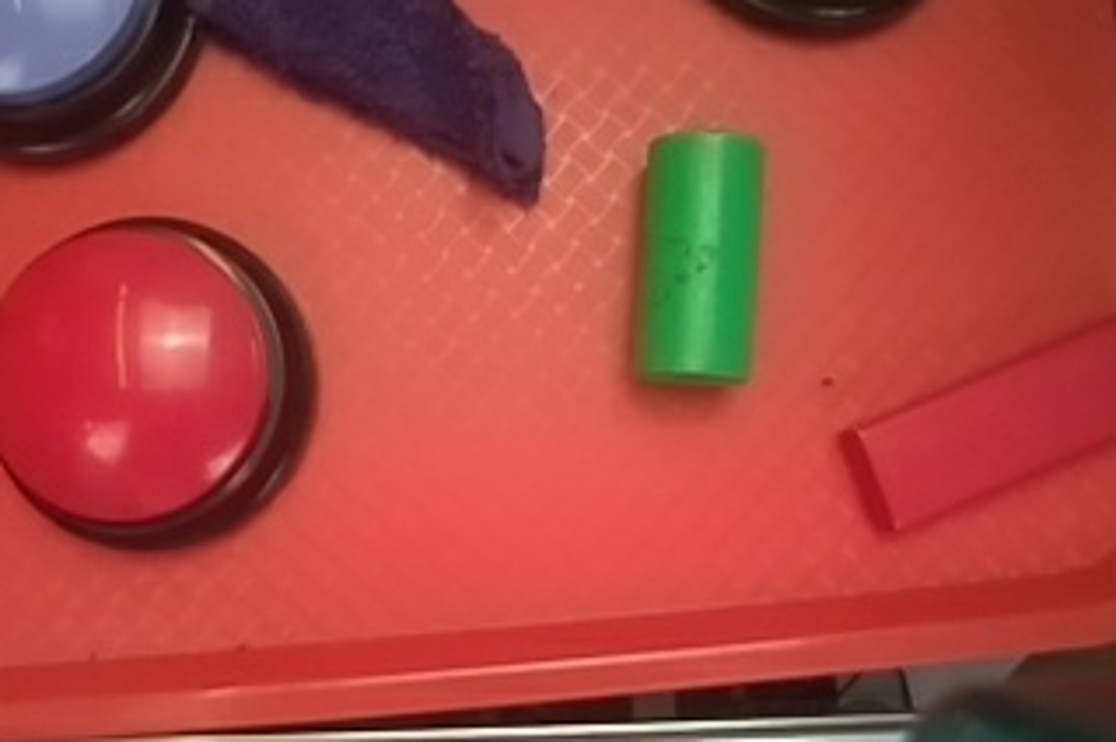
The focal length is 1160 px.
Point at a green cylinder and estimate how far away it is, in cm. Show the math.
Pixel: (701, 257)
Edges: (693, 382), (708, 134)
Apparent size = √((708 − 693)² + (382 − 134)²) = 248 px
Physical size ≈ 6.2 cm
Distance from the camera = focal length × physical size ÷ apparent size = 1160 × 6.2 ÷ 248 = 29.0 cm
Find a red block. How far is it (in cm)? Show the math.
Pixel: (1016, 414)
Edges: (999, 368), (1044, 471)
Apparent size = √((1044 − 999)² + (471 − 368)²) = 112 px
Physical size ≈ 2.9 cm
Distance from the camera = focal length × physical size ÷ apparent size = 1160 × 2.9 ÷ 112 = 30.0 cm
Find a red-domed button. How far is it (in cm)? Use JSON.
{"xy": [138, 376], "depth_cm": 27.5}
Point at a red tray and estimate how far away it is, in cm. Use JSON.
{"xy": [467, 579], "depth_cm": 30.4}
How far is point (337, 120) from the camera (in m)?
0.31
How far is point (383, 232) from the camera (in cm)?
31.0
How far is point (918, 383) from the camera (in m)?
0.31
